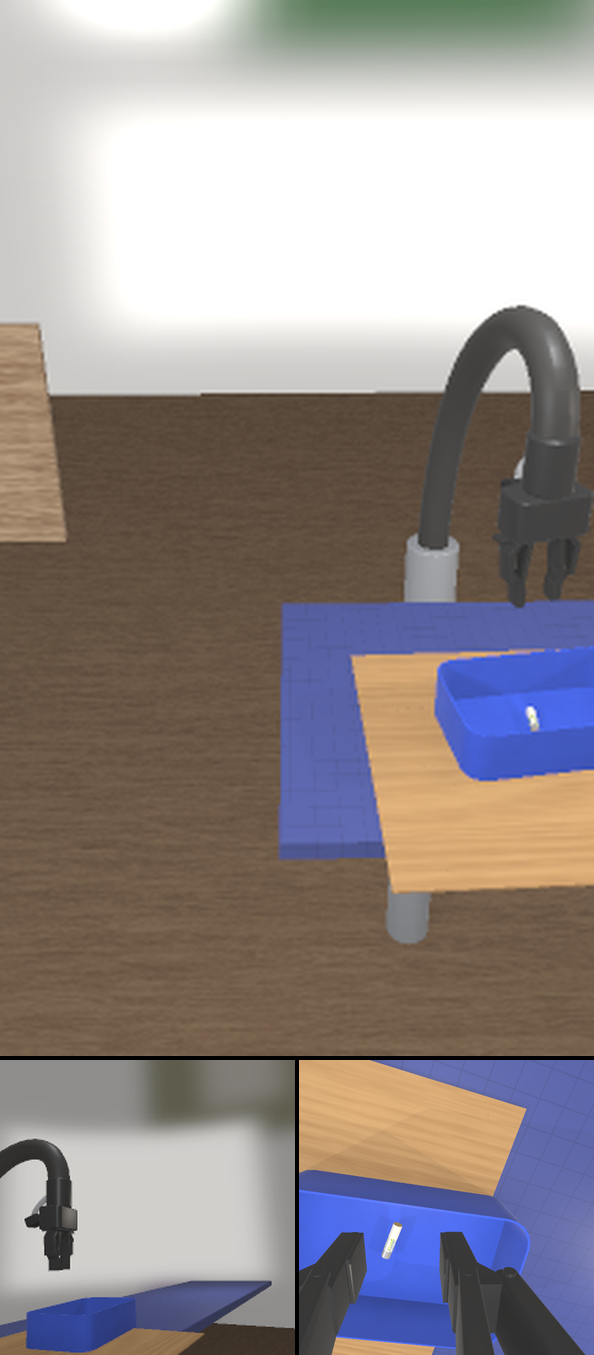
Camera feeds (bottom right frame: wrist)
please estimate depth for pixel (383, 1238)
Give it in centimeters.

27.6

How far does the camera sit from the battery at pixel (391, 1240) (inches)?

10.5

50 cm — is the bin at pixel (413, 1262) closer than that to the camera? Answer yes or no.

Yes

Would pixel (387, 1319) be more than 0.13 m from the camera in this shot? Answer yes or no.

Yes

